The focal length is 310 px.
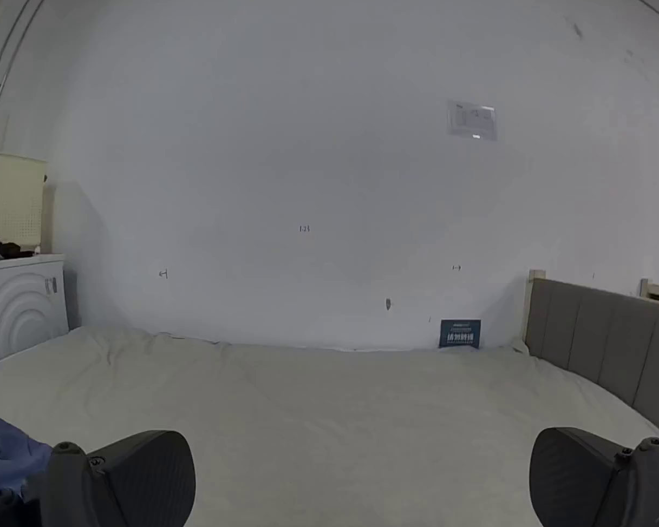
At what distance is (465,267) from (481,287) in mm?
115

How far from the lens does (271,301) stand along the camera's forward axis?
1225mm

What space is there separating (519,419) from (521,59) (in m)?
1.558

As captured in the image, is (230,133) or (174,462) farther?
(230,133)

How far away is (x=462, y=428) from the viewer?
55.7 centimetres

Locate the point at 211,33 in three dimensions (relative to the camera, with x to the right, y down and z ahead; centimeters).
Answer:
(-61.6, -113.5, 119.3)

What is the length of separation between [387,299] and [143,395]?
0.915 m

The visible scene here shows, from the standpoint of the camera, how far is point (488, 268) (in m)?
1.157

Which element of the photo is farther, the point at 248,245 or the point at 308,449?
the point at 248,245

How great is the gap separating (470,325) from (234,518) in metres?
1.120

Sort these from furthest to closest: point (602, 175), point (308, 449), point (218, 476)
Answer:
point (602, 175) → point (308, 449) → point (218, 476)

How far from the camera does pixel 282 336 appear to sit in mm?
1227

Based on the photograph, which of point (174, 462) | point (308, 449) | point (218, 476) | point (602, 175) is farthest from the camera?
point (602, 175)

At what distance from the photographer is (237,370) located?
898mm

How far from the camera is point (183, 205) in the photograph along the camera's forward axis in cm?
124.2

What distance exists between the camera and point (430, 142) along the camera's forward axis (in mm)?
1155

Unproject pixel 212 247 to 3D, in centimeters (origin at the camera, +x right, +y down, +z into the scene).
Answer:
(-49.0, -7.0, 123.7)

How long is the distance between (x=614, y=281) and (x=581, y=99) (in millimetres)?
962

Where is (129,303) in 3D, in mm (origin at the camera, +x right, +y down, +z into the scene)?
(-972, 175, 1287)

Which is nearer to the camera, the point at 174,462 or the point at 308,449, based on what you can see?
the point at 174,462

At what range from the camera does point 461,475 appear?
1.362 ft

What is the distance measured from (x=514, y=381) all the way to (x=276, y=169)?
1.150 meters

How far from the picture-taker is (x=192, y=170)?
4.040 ft
